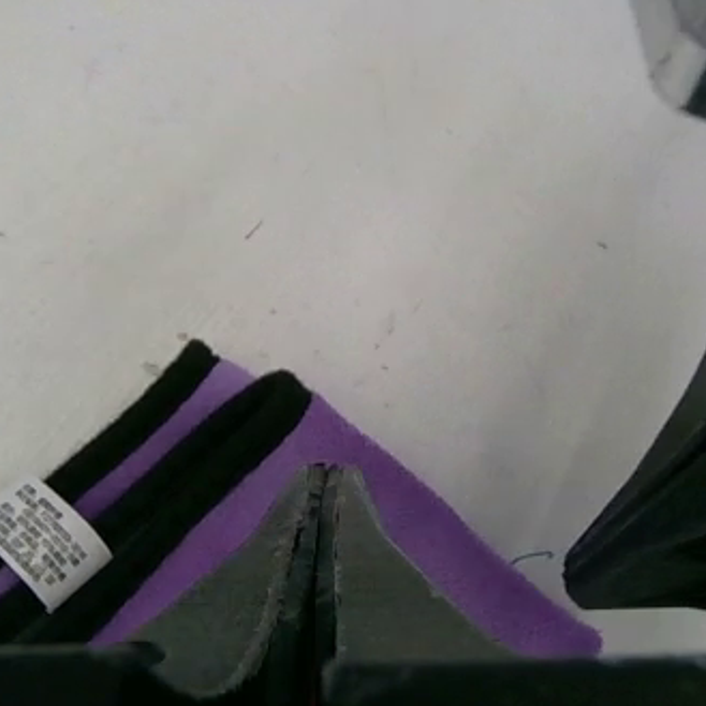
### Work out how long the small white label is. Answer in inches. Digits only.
1.2

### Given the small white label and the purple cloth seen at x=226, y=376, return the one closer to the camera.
small white label

